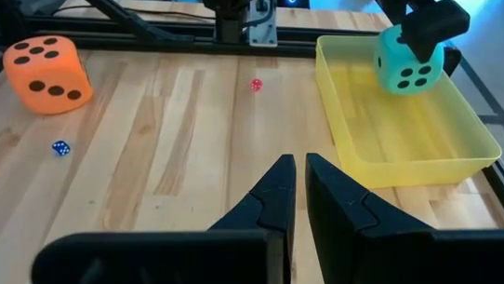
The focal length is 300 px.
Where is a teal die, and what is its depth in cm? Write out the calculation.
Position in the image: (406, 77)
Edge pixels: (375, 55), (442, 67)
Apparent size = sqrt((442 - 375)**2 + (67 - 55)**2) = 68 px
Physical size ~ 9.3 cm
Depth = focal length * physical size / apparent size = 300 * 9.3 / 68 = 41.0 cm
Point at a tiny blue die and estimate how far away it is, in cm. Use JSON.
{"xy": [61, 148], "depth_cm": 37.8}
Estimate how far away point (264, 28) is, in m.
0.568
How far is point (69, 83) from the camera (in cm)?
40.5
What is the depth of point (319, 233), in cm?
8.8
